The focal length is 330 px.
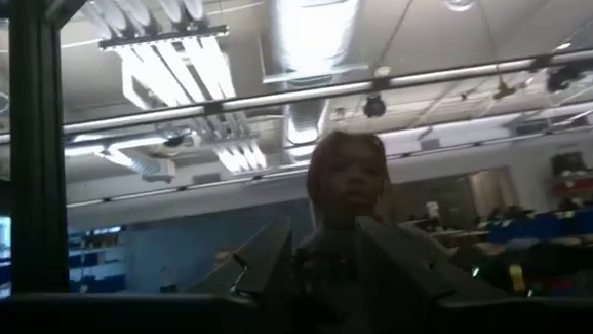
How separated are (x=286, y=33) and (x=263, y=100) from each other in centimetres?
49.1

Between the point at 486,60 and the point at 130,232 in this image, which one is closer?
the point at 486,60

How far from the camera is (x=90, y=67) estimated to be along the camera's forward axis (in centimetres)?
276.1

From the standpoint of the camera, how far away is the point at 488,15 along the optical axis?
3077 millimetres

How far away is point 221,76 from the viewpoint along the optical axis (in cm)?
252.0

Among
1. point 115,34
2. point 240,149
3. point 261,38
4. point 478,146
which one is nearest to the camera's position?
point 115,34

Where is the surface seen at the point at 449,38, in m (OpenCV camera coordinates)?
(1.543, -1.290, 3.361)

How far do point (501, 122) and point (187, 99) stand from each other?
4364mm

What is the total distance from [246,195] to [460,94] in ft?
10.832

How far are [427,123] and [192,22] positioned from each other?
3.973 metres

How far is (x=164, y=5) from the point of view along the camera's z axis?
1.751m

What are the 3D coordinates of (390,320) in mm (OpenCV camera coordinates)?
(22, 35, 76)

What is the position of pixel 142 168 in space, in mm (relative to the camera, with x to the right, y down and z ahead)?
(-2021, 14, 4315)

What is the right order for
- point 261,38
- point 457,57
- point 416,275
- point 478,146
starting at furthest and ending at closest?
point 478,146 → point 457,57 → point 261,38 → point 416,275

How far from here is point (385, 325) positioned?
0.079 metres

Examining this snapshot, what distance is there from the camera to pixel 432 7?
9.517ft

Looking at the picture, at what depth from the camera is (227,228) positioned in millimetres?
4778

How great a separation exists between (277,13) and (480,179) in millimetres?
3958

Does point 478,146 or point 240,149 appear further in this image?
point 478,146

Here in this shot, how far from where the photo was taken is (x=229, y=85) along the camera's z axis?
104.25 inches

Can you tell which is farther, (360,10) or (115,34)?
(360,10)

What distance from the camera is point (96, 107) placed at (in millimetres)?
3313

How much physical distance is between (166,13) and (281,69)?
3.229ft
